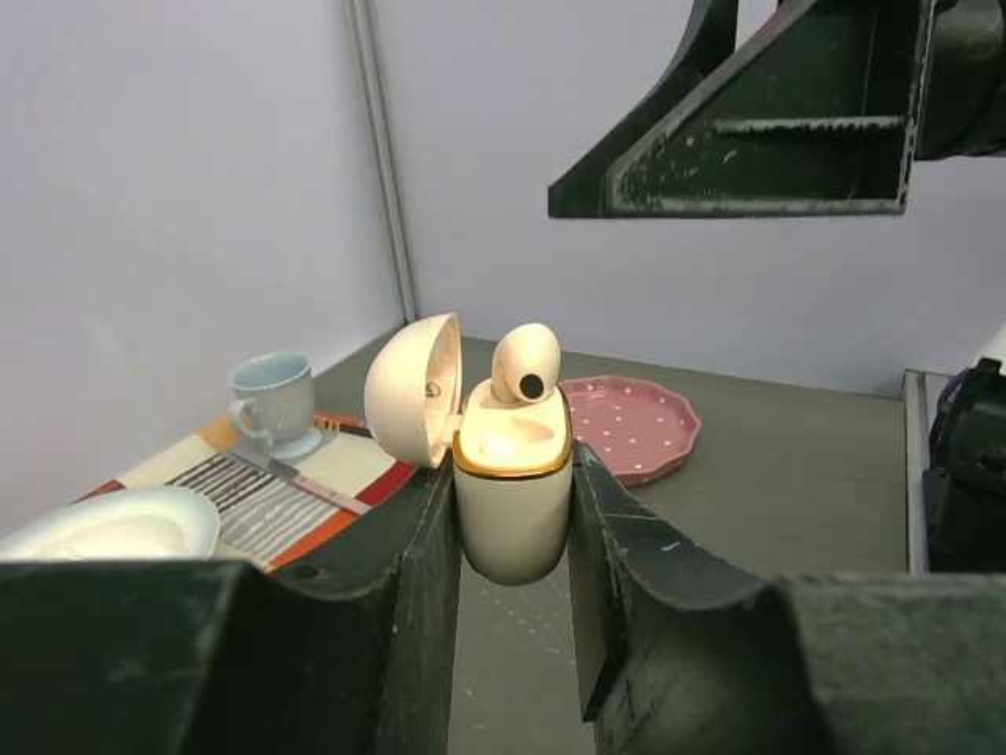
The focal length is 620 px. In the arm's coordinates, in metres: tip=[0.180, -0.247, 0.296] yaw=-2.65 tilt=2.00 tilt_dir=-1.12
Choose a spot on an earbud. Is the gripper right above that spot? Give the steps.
Earbud: at (525, 357)
Going straight down, the gripper lands at: (514, 457)
Error right in the image ≈ 0.006 m
Error up in the image ≈ -0.006 m (measured in the arm's xy plane; from this camera angle, the point appears above the landing spot)
Image right, in the arm's axes = (cos(yaw), sin(yaw)) = (cos(-2.65), sin(-2.65)) = (-0.882, -0.472)
Image up, in the arm's axes = (-sin(yaw), cos(yaw)) = (0.472, -0.882)
Move = error right · image right + error up · image up = 0.006 · (-0.882, -0.472) + (-0.006) · (0.472, -0.882) = (-0.008, 0.002) m
Target = tip + move = (0.180, -0.247) + (-0.008, 0.002) = (0.172, -0.245) m
Length of the move = √((-0.008)² + 0.002²) = 0.008 m
Lined up (within 0.02 m)? 0.008 < 0.02, so yes
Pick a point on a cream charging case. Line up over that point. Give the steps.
Cream charging case: at (511, 449)
Going straight down, the gripper lands at: (514, 457)
Error right in the image ≈ 0.002 m
Error up in the image ≈ -0.028 m
Image right, in the arm's axes = (cos(yaw), sin(yaw)) = (cos(-2.65), sin(-2.65)) = (-0.882, -0.472)
Image up, in the arm's axes = (-sin(yaw), cos(yaw)) = (0.472, -0.882)
Move = error right · image right + error up · image up = 0.002 · (-0.882, -0.472) + (-0.028) · (0.472, -0.882) = (-0.015, 0.024) m
Target = tip + move = (0.180, -0.247) + (-0.015, 0.024) = (0.165, -0.223) m
Length of the move = √((-0.015)² + 0.024²) = 0.028 m
Lined up before moving (within 0.02 m)? 0.028 ≥ 0.02, so no
